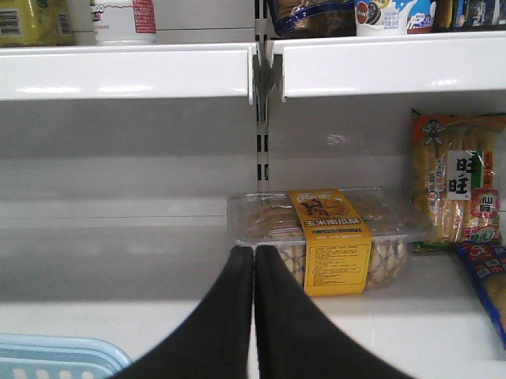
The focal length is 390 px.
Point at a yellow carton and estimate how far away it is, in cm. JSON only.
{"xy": [28, 19], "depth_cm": 44.9}
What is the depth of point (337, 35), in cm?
45.8
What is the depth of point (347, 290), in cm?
46.7
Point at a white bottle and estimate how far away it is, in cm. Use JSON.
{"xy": [122, 19], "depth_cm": 31.9}
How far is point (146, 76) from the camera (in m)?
0.24
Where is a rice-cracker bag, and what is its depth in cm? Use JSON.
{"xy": [458, 190], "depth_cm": 55.1}
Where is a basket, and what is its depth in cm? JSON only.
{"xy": [55, 354], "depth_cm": 28.2}
